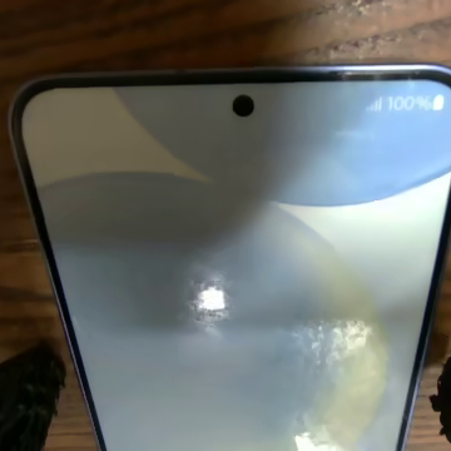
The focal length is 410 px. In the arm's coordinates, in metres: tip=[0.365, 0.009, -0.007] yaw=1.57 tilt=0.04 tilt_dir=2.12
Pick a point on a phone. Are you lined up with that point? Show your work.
Phone: pixel (244, 251)
Where the gripper would land: (251, 370)
Error right in the image ≈ -0.002 m
Error up in the image ≈ 0.034 m
Image right, in the arm's axes = (cos(yaw), sin(yaw)) = (cos(1.57), sin(1.57)) = (0.001, 1.000)
Image up, in the arm's axes = (-sin(yaw), cos(yaw)) = (-1.000, 0.001)
Move = error right · image right + error up · image up = -0.002 · (0.001, 1.000) + 0.034 · (-1.000, 0.001) = (-0.034, -0.002) m
New position = tip + move = (0.365, 0.009) + (-0.034, -0.002) = (0.331, 0.007) m
Distance to move = √((-0.034)² + (-0.002)²) = 0.034 m
Lined up (within 0.02 m)? 0.034 ≥ 0.02, so no
